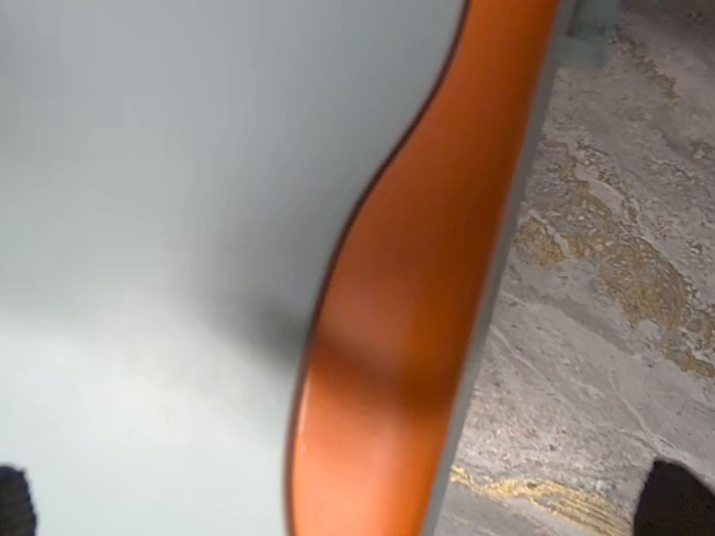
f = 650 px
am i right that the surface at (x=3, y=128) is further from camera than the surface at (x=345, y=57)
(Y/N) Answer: Y
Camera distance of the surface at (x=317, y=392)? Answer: Estimated at 0.133 meters.
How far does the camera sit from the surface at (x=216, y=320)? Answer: Approximately 0.135 meters.
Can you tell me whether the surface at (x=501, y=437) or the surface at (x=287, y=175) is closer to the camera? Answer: The closer one is the surface at (x=287, y=175).
